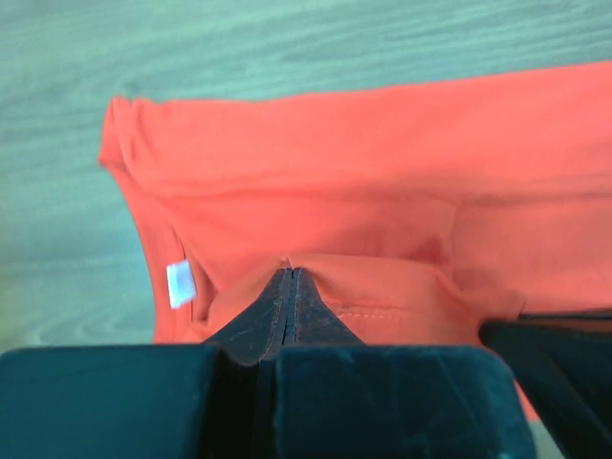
Give your best guess for how wide the white label is. Tell me briefly.
Something like 1.7 cm.
Tell me the distance between the white label at pixel (182, 286) and the orange cloth at pixel (445, 206). Answer in a sentence.
It's about 19.1 cm.
How much length does the white label have? Answer in a sentence.
I'd say 2.8 cm.
What depth would a depth sensor at the camera report for the white label? Tell me briefly.
About 25.5 cm.
